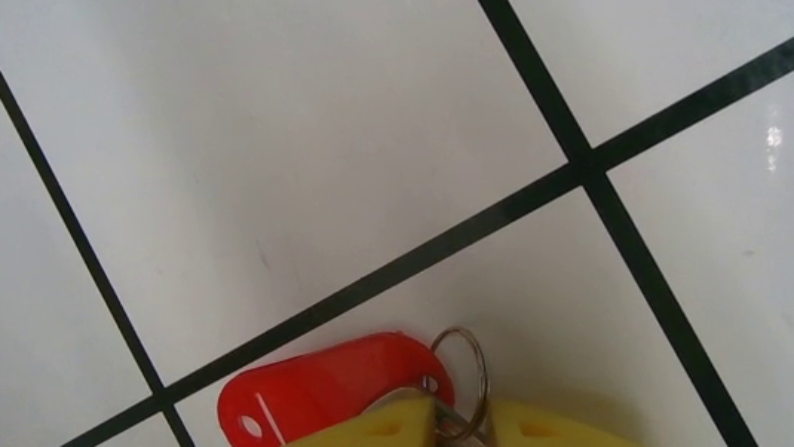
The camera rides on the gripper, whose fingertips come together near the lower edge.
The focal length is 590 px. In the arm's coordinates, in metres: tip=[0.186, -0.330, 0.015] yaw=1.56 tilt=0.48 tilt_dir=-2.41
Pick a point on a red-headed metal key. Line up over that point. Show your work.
Red-headed metal key: pixel (330, 392)
Going straight down, the gripper lands at: (471, 413)
Offset right in the picture ≈ -0.025 m
Offset up in the picture ≈ 0.002 m
Picture right, in the arm's axes = (cos(yaw), sin(yaw)) = (cos(1.56), sin(1.56)) = (0.011, 1.000)
Picture up, in the arm's axes = (-sin(yaw), cos(yaw)) = (-1.000, 0.011)
Move = offset right · picture right + offset up · picture up = -0.025 · (0.011, 1.000) + 0.002 · (-1.000, 0.011) = (-0.002, -0.025) m
Target = tip + move = (0.186, -0.330) + (-0.002, -0.025) = (0.184, -0.355) m
Length of the move = √((-0.002)² + (-0.025)²) = 0.025 m
Lined up already (within 0.02 m)? 0.025 ≥ 0.02, so no
